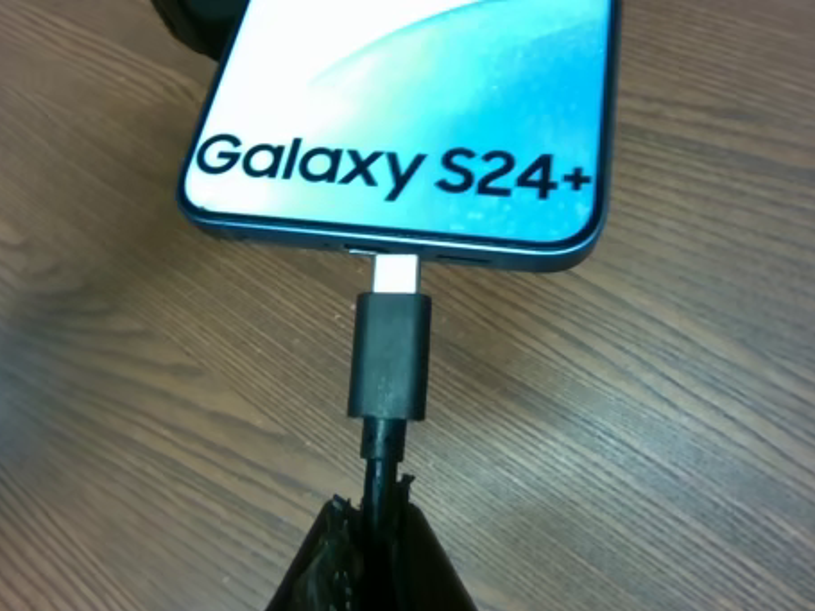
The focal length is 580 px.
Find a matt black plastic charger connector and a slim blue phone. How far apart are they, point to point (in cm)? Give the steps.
Matt black plastic charger connector: pixel (394, 310), depth ~ 9.1 cm
Slim blue phone: pixel (405, 128), depth ~ 10.1 cm
Difference in the image plane ~ 3.2 cm
Depth difference = 10.1 - 9.1 = 1.0 cm
Straight-line distance = sqrt(difference in the image plane**2 + depth difference**2) = sqrt(3.2**2 + 1.0**2) = 3.4 cm
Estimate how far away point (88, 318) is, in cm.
38.1
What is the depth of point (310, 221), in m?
0.098
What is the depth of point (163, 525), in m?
0.325
